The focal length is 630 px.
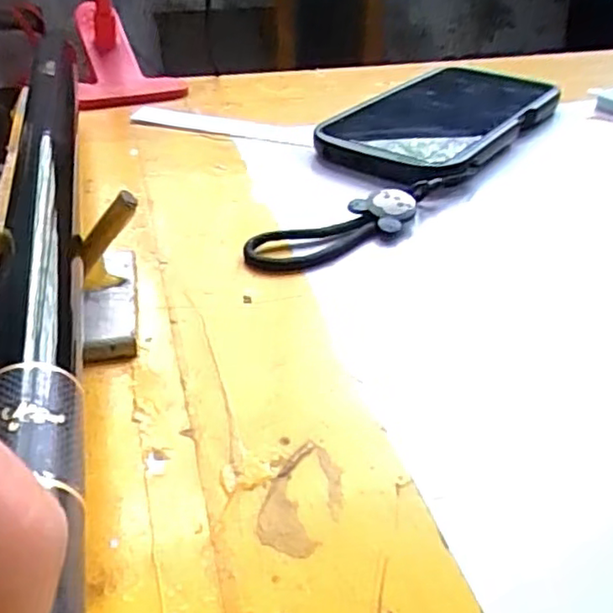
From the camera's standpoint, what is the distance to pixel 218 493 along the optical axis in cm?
15.2

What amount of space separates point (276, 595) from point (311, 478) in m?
0.031

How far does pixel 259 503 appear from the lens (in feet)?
0.494

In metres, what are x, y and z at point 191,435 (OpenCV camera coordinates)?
(-0.030, 0.034, 0.167)

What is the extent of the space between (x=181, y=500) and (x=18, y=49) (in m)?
1.190

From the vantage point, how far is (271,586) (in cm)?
13.4

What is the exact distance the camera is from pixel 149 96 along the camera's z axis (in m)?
0.388

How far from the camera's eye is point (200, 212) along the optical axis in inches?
10.57

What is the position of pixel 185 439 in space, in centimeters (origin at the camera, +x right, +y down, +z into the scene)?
(-3.2, 3.5, 16.6)

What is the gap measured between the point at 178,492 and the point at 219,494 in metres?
0.010

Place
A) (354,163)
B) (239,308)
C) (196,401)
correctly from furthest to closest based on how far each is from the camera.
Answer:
(354,163), (239,308), (196,401)

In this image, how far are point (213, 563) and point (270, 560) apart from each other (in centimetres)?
1.2

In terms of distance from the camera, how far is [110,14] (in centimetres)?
41.1

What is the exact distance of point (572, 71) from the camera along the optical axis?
19.24 inches

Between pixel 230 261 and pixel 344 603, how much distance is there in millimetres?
137

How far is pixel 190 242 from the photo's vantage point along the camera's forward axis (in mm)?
248

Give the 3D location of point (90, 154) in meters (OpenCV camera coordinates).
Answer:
(-0.113, -0.079, 0.328)

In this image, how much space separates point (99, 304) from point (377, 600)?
126mm

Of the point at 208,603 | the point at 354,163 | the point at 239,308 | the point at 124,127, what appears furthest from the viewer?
the point at 124,127

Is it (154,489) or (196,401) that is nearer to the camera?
(154,489)

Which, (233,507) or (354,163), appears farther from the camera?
(354,163)

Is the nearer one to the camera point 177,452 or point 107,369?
point 177,452

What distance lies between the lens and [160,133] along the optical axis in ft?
1.134
